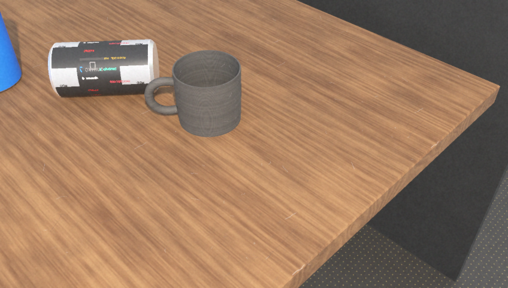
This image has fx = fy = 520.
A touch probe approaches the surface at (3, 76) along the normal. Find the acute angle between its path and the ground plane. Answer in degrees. ~0 deg.
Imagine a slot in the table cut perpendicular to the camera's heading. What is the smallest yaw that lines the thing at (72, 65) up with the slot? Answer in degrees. ~4 deg.
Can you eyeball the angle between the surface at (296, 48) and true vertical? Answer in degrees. ~90 deg.
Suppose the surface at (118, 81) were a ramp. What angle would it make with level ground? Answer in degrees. ~88 deg.
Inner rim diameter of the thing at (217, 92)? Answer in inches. ~3 inches.
